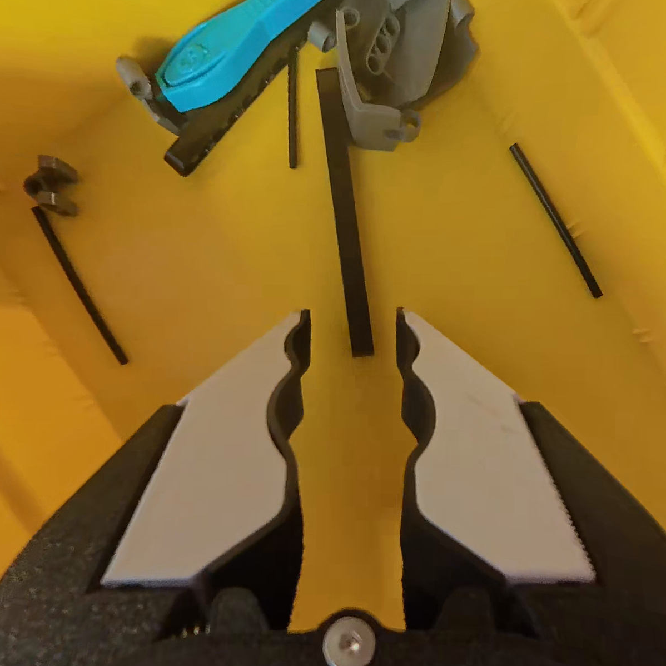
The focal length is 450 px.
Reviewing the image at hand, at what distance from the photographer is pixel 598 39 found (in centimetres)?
11.7

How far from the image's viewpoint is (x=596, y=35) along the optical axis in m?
0.12

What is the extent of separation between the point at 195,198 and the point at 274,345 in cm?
8.5

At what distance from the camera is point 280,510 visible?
0.07 metres

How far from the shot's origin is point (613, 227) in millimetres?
147

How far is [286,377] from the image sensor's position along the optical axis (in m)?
0.10

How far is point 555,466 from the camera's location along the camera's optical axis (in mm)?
77

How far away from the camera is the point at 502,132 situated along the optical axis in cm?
16.7

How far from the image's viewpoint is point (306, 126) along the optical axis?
0.563ft

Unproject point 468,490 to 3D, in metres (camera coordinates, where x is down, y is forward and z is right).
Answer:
(0.027, 0.073, 0.023)

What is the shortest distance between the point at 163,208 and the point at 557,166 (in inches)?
5.60

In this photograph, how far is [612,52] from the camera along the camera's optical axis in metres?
0.12

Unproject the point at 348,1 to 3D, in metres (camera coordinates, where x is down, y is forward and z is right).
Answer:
(-0.113, 0.162, 0.006)

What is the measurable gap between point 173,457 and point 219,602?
0.03 meters

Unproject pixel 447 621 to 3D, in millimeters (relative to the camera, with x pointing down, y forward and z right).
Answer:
(37, 54, 15)
